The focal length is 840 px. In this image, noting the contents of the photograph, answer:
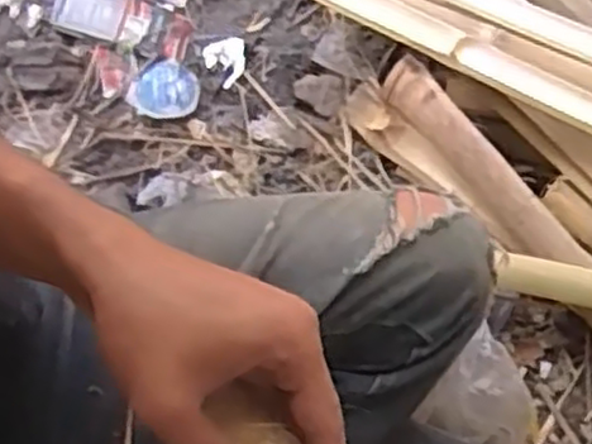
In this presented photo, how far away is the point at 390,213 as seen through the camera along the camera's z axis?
596mm

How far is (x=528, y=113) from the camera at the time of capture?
0.819m

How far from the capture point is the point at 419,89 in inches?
32.32

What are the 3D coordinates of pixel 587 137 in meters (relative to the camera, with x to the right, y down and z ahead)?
(0.272, -0.077, 0.788)

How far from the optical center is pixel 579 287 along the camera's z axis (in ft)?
2.421

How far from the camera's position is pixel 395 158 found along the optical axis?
848 millimetres

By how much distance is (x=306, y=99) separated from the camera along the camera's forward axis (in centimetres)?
88.4

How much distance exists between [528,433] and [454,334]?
23.1 centimetres

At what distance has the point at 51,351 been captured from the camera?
0.536 meters

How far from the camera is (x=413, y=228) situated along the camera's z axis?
0.590 m

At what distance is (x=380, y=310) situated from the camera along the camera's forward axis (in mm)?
586

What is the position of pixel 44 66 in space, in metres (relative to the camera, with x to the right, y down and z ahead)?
(-0.252, -0.153, 0.888)

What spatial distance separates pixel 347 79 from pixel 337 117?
43 millimetres

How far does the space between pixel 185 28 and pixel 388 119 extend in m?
0.242

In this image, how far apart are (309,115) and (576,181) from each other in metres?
0.273

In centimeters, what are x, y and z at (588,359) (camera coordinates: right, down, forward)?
(28.3, 13.3, 79.1)

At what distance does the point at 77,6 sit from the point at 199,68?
0.443ft
